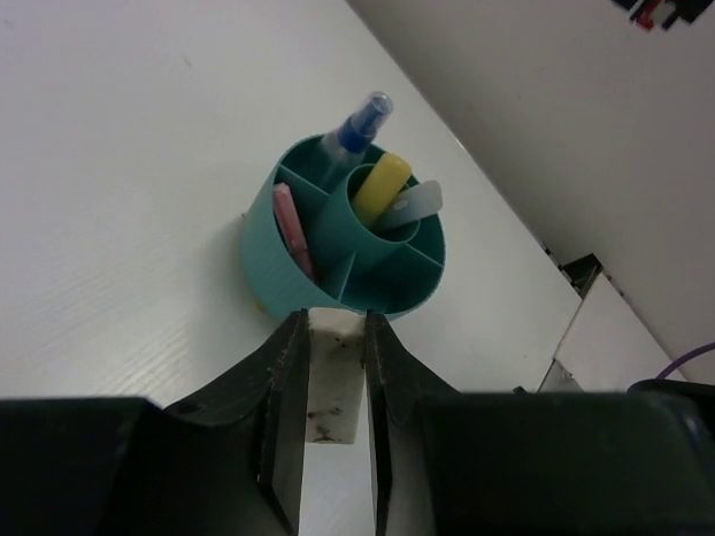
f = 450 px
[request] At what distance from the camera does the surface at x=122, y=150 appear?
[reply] 35.4 centimetres
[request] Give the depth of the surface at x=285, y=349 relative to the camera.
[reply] 11.1 centimetres
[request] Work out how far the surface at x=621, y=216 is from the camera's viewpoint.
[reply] 58.9 centimetres
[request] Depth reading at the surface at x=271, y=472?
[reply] 8.5 centimetres
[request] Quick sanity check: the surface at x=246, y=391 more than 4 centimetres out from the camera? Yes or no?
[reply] yes
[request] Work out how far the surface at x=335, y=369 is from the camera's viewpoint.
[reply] 15.2 centimetres
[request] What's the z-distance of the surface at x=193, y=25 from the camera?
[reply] 44.1 centimetres
